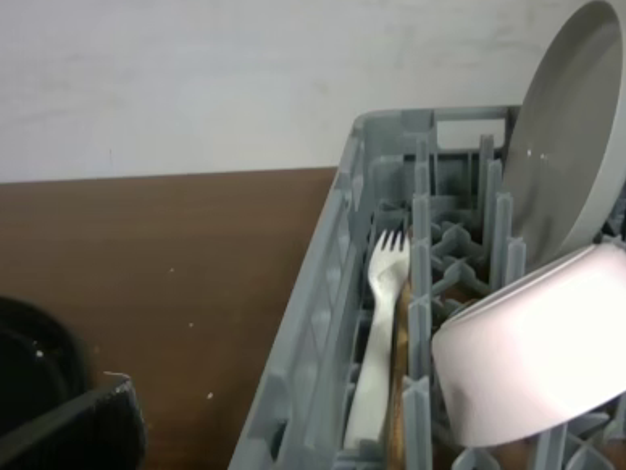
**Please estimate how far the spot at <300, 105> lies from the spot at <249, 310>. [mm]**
277 mm

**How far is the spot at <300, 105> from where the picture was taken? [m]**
0.600 m

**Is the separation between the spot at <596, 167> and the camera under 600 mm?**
Yes

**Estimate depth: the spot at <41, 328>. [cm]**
40.8 cm

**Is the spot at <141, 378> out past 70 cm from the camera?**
No

